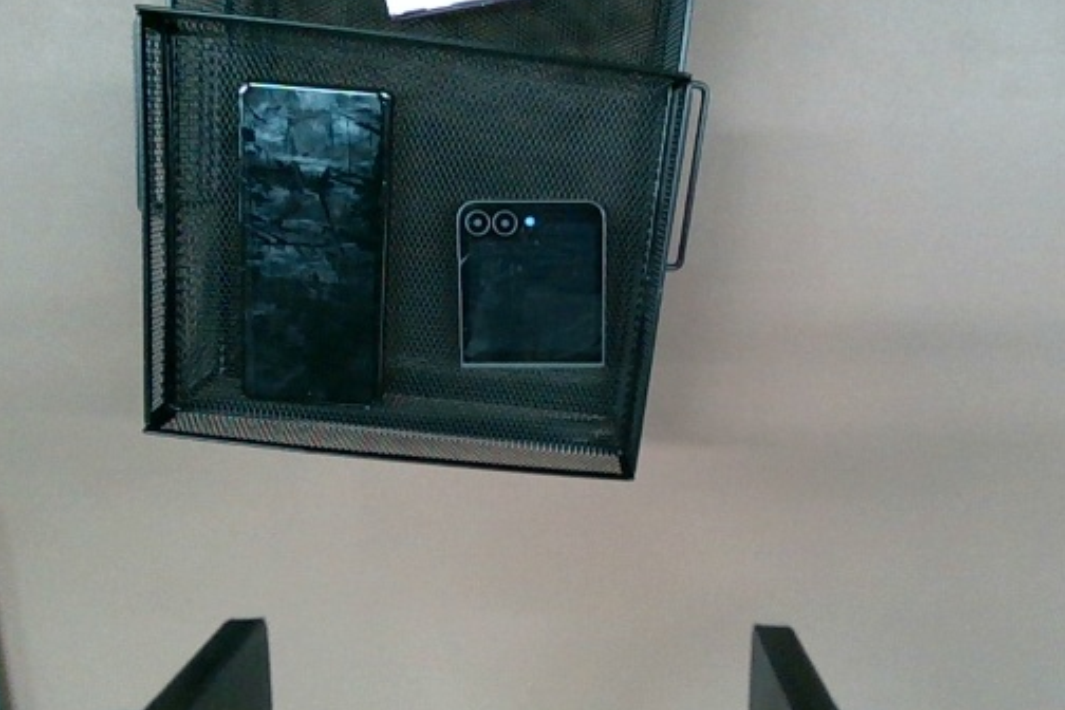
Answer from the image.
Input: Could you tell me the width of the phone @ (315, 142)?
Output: about 6.7 cm
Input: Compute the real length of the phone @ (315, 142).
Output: about 15.3 cm
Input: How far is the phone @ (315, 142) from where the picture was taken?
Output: about 38.3 cm
